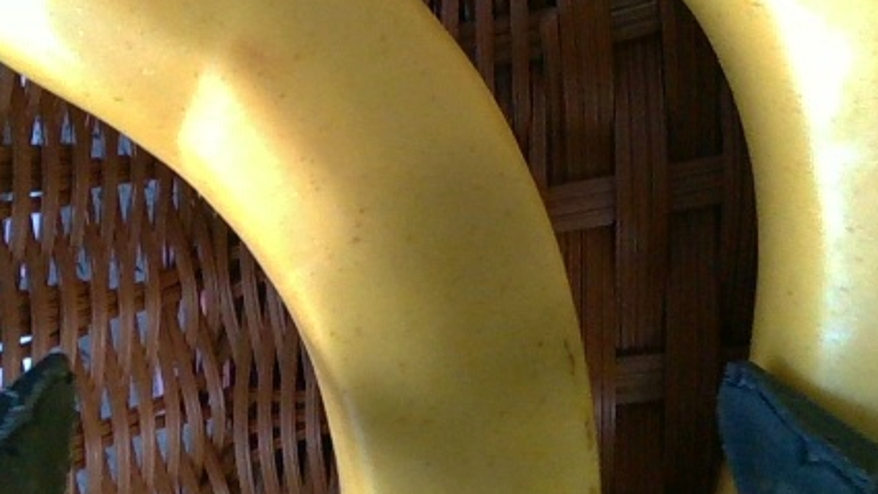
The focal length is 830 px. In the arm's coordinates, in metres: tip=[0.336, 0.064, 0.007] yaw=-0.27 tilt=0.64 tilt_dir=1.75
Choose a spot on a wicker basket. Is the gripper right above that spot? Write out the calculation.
Wicker basket: pixel (3, 230)
Going straight down, the gripper lands at: (395, 382)
Error right in the picture ≈ -0.070 m
Error up in the picture ≈ 0.018 m
Picture right, in the arm's axes = (cos(yaw), sin(yaw)) = (cos(-0.27), sin(-0.27)) = (0.964, -0.267)
Picture up, in the arm's axes = (-sin(yaw), cos(yaw)) = (0.267, 0.964)
Move = error right · picture right + error up · picture up = -0.070 · (0.964, -0.267) + 0.018 · (0.267, 0.964) = (-0.063, 0.036) m
New position = tip + move = (0.336, 0.064) + (-0.063, 0.036) = (0.273, 0.100) m
Length of the move = √((-0.063)² + 0.036²) = 0.073 m
Lined up (within 0.02 m)? 0.073 ≥ 0.02, so no
